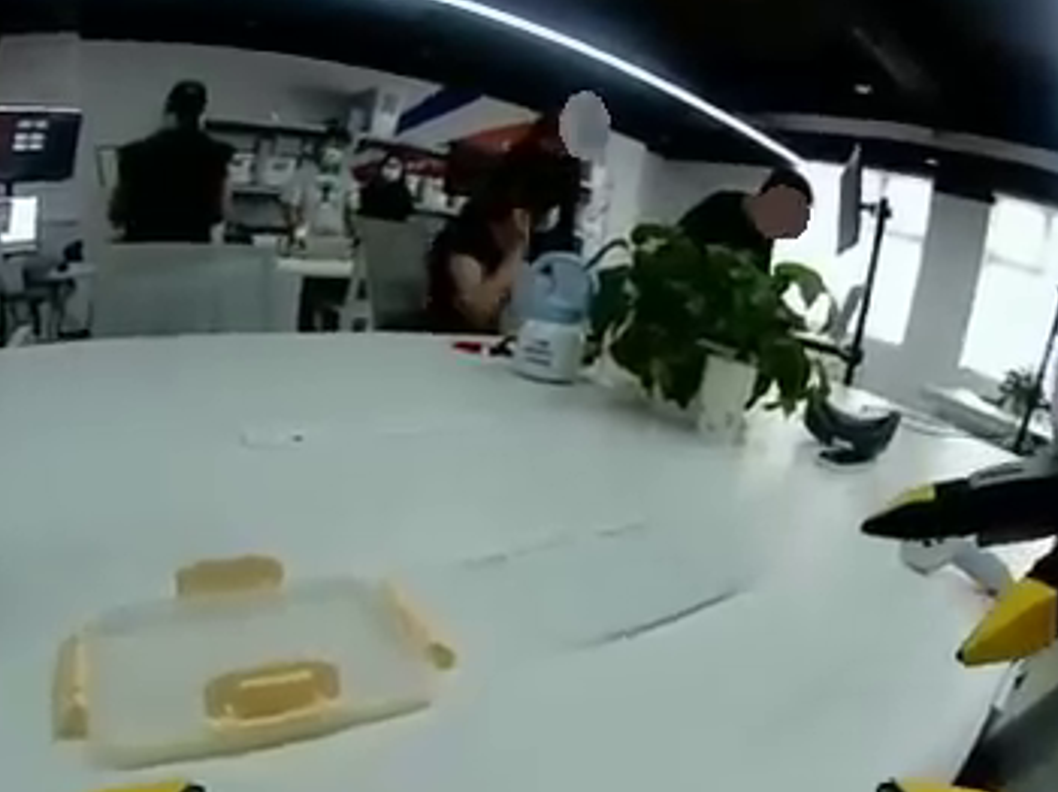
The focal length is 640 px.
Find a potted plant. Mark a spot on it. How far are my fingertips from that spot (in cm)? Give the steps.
Where the fingertips would meet: pixel (554, 742), depth ≈ 12.4 cm
Potted plant: pixel (693, 318), depth ≈ 82.5 cm
Forward = object depth - fingertip depth = 82.5 - 12.4 = 70.1 cm
Right of the fingertips ≈ 17.2 cm
Down from the fingertips ≈ -28.6 cm
Straight-line distance = √(forward² + right² + down²) = √(70.1² + 17.2² + (-28.6)²) = 77.6 cm
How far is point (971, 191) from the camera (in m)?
4.44
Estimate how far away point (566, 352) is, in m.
1.03
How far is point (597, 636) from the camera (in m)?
0.38
